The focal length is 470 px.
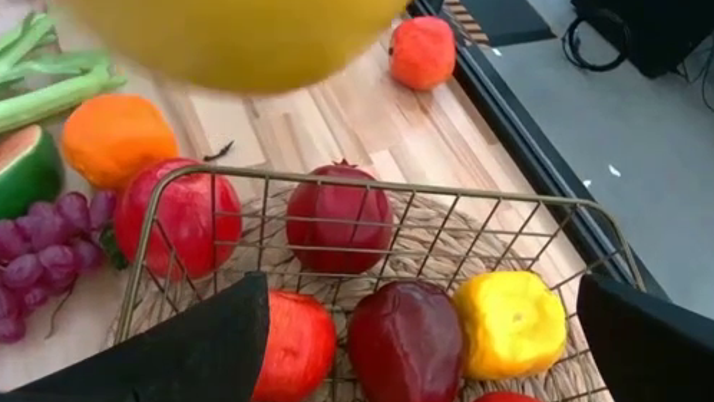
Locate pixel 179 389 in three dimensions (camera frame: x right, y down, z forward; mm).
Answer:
(-25, 27, 68)

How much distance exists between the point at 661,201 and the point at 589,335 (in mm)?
1925

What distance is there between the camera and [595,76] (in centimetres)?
201.8

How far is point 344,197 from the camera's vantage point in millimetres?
319

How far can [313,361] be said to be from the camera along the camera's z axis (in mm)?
268

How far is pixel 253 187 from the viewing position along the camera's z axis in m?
0.41

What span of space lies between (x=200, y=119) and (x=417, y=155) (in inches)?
8.23

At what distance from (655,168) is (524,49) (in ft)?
2.44

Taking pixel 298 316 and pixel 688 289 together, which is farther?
pixel 688 289

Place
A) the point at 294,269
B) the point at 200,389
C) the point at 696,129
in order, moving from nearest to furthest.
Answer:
the point at 200,389
the point at 294,269
the point at 696,129

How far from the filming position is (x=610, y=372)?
91 millimetres

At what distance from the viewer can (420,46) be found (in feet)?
1.56

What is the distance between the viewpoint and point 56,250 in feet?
0.98

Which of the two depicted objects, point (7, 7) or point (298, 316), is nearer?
point (298, 316)

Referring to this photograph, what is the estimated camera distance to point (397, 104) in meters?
0.51

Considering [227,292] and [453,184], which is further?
[453,184]

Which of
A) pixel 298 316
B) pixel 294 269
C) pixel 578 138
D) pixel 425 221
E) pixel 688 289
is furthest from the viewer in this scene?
pixel 578 138

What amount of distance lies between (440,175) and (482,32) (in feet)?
5.79

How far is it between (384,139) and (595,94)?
1831 millimetres

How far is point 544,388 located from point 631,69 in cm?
224.1

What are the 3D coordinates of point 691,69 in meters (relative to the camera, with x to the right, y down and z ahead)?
(1.650, -0.647, 2.186)

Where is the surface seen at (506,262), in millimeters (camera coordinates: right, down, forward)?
(138, 56, 418)

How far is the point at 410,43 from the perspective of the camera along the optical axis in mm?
478
